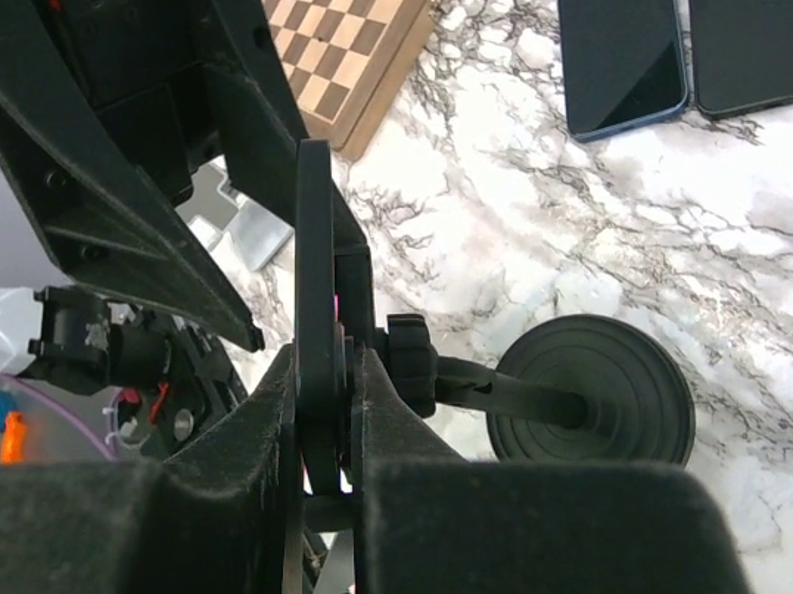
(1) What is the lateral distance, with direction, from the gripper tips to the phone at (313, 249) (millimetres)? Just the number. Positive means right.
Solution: -3
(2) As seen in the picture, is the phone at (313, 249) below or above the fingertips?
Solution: above
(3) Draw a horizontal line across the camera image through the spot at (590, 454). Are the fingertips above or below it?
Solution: above
